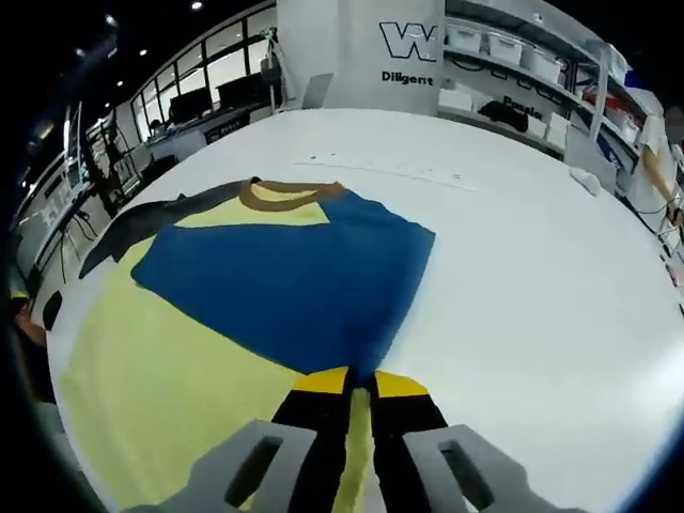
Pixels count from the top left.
Input: Is point (364, 299) located more distant from the camera compared to point (459, 412)?
Output: yes
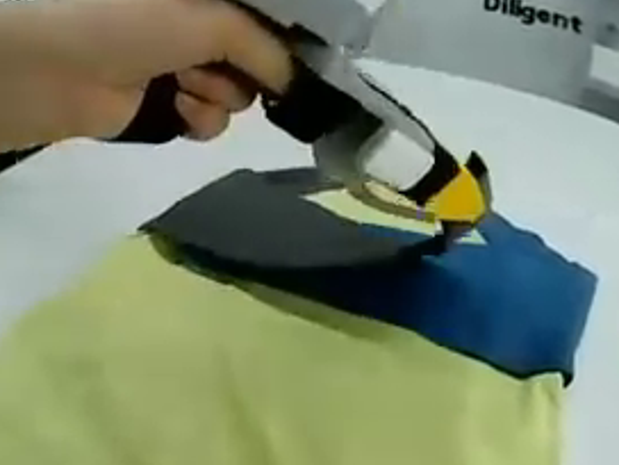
Input: Is point (87, 413) located more distant from the camera compared to point (306, 313)?
Output: no
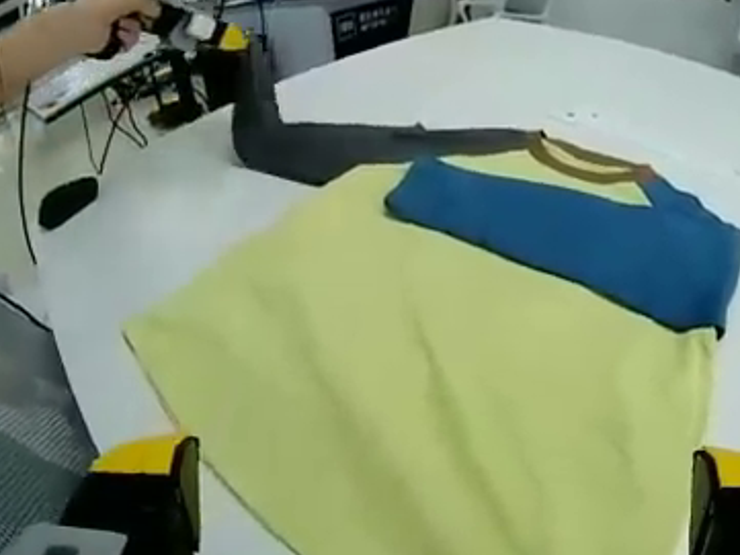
Input: Is point (474, 132) located more distant from the camera compared to point (378, 459)?
Output: yes
